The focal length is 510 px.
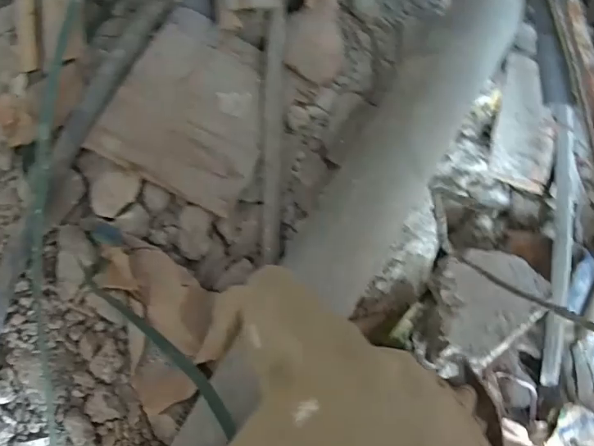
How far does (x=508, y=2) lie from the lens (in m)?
0.524

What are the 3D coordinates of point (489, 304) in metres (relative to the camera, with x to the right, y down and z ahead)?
(0.236, 0.095, 0.581)

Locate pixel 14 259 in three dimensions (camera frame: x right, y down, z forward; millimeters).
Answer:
(-294, 26, 466)

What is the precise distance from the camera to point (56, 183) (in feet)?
1.607

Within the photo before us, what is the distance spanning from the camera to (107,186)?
1.706 ft

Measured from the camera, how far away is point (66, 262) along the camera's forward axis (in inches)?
19.97

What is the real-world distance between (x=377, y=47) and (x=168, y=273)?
374mm

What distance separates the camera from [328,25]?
0.557 metres

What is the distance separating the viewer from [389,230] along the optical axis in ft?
1.629

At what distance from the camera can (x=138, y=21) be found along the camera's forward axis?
0.511m

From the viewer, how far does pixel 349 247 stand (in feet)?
1.535

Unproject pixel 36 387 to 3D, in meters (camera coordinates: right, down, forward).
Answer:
(-0.296, 0.172, 0.493)

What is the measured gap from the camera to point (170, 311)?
51.6 cm
